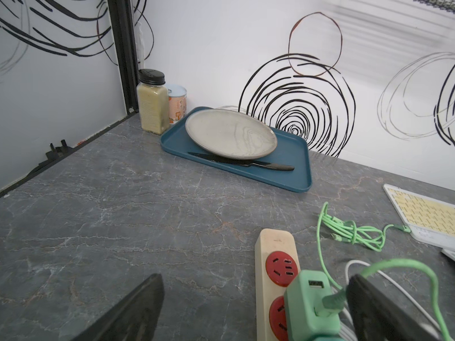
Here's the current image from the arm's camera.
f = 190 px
How far forward is the beige power strip at 275,244, measured from the fingertips along where the gripper points?
A: 7 in
B: 2 in
C: 4 in
C: 4 in
How far are you from the spice jar at 152,103? Measure from the fingertips.
A: 24 in
B: 9 in
C: 14 in
C: 14 in
am i left of the green charger at 309,307
A: No
B: Yes
B: Yes
Does reaching the beige power strip at 275,244 mean moving the hand left or right?
A: left
B: right
B: right
